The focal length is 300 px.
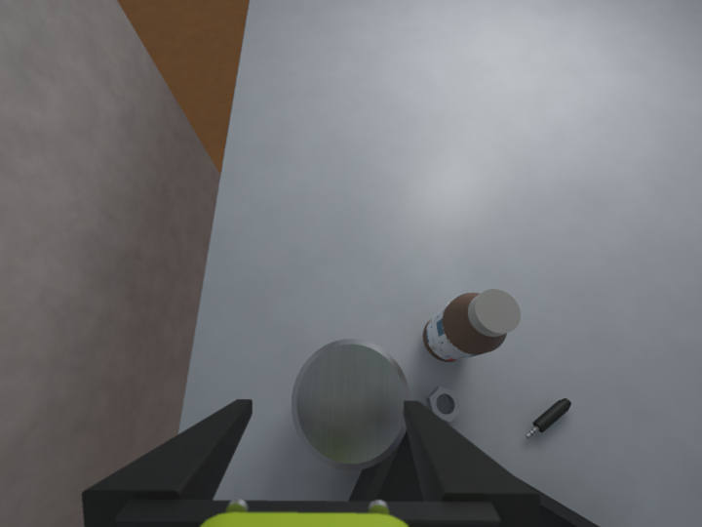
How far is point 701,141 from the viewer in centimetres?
41.1

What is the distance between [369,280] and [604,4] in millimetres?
670

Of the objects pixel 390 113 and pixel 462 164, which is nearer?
pixel 462 164

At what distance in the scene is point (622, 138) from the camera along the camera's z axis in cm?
41.3

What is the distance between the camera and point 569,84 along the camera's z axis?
45.3 cm

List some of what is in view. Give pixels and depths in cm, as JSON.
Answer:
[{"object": "bottle", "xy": [471, 325], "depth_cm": 21.2}, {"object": "nut", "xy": [452, 400], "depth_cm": 27.5}, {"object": "can", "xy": [350, 404], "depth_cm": 18.2}, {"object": "plug", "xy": [550, 417], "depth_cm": 27.1}]

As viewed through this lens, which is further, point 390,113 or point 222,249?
point 390,113

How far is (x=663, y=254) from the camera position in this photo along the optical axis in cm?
34.5

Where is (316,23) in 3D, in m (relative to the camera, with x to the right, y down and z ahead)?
(-0.058, -0.398, 0.503)

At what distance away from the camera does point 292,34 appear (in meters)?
0.491

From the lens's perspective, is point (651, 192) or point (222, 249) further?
point (651, 192)

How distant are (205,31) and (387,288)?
2.456 metres

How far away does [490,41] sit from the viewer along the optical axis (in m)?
0.490

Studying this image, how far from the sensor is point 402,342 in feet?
1.000

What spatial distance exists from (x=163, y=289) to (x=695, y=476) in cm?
101.6

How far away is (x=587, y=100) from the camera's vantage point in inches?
17.33

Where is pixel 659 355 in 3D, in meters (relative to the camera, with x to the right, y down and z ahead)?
(0.308, 0.092, 0.302)

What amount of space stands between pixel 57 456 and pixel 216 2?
105.77 inches
